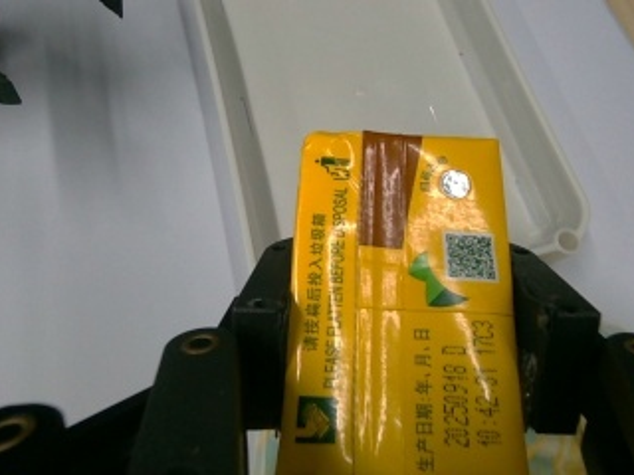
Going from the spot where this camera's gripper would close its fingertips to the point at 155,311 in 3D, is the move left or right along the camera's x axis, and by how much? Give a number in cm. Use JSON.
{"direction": "left", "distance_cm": 11.8}

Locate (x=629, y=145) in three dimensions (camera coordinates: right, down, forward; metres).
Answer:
(0.237, -0.070, 0.307)

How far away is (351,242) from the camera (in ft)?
0.264

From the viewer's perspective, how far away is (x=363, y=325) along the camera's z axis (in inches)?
2.98

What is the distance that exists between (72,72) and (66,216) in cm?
11.9

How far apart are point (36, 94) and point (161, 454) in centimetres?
36.7

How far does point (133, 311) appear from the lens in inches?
10.96

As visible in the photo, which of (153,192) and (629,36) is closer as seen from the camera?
(153,192)

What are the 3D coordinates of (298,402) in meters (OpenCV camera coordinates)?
(-0.003, 0.028, 0.072)

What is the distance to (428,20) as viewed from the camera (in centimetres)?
35.3

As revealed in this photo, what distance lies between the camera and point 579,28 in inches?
13.63

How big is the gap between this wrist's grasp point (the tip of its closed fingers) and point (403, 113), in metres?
0.238

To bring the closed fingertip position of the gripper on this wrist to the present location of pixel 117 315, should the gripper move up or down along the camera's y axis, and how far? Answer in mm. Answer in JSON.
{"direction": "down", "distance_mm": 42}

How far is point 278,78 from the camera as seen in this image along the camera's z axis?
0.337m

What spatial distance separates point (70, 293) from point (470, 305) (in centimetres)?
27.8

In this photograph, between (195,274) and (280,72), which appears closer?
(195,274)

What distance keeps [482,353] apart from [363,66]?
0.309 meters

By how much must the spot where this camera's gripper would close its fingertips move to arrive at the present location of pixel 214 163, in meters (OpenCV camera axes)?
(-0.090, -0.059, 0.202)

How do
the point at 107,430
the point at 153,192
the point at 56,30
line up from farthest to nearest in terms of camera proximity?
the point at 56,30 > the point at 153,192 > the point at 107,430

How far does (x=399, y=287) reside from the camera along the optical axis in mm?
77

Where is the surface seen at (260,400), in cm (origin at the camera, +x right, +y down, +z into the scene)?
(-0.9, 2.8, 7.4)

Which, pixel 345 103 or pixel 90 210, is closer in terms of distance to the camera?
pixel 90 210

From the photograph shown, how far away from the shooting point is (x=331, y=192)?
0.084 m

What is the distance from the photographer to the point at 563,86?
32.7cm

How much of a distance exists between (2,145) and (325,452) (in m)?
0.349

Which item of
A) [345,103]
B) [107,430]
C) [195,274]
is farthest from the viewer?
[345,103]

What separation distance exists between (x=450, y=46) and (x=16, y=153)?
33.4 centimetres
